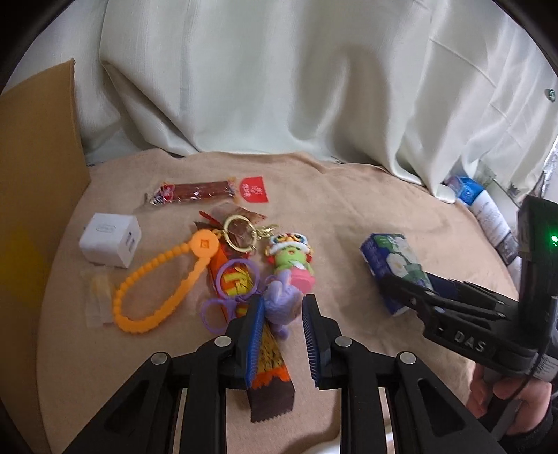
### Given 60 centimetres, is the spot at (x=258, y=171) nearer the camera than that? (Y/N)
Y

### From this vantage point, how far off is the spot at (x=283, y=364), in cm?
11.3

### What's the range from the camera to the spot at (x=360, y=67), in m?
0.191

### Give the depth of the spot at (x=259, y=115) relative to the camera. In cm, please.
26.4

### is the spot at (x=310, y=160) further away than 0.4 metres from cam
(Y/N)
N

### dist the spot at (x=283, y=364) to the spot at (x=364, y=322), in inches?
3.1

